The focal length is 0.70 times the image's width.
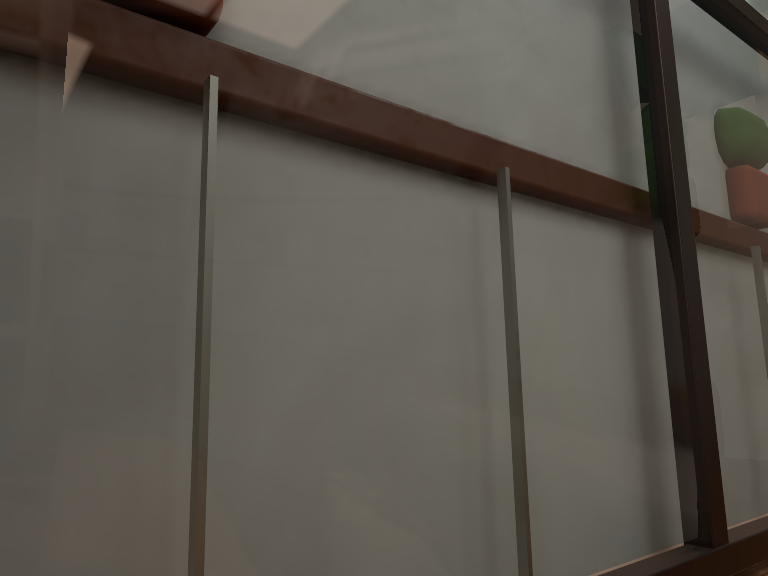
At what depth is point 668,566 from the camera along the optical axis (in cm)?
105.1

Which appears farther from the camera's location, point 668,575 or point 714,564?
point 714,564

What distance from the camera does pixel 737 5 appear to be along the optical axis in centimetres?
166.0

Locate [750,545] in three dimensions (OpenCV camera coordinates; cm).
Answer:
(76.4, 53.7, 124.0)

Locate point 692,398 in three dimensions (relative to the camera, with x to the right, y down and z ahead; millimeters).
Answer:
(629, 225, 1213)

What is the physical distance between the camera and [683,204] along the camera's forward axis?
1293mm

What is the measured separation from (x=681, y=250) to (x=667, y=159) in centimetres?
20.6

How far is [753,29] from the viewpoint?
5.740 feet

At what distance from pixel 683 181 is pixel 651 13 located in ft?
1.309

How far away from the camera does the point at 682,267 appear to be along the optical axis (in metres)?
1.253

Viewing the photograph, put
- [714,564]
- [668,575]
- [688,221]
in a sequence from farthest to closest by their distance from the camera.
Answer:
[688,221]
[714,564]
[668,575]

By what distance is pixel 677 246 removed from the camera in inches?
49.79

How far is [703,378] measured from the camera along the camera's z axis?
1232 mm

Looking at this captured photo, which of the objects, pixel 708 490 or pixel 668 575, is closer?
pixel 668 575

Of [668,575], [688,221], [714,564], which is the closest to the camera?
[668,575]

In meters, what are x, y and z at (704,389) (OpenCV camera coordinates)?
(0.662, 0.210, 1.228)

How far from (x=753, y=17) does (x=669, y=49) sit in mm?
602

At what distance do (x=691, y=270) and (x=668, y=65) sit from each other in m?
0.474

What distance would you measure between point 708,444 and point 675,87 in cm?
78.7

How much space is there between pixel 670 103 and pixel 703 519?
88.2 cm

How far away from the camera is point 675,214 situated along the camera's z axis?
1274 millimetres

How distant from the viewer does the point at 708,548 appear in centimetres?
116.0
